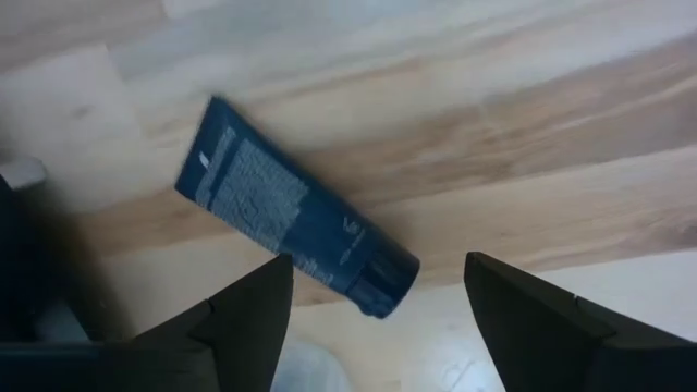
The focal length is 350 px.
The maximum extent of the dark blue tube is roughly 10.6 centimetres.
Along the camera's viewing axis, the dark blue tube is 14.1 centimetres out.
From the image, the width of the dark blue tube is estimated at 3.6 centimetres.
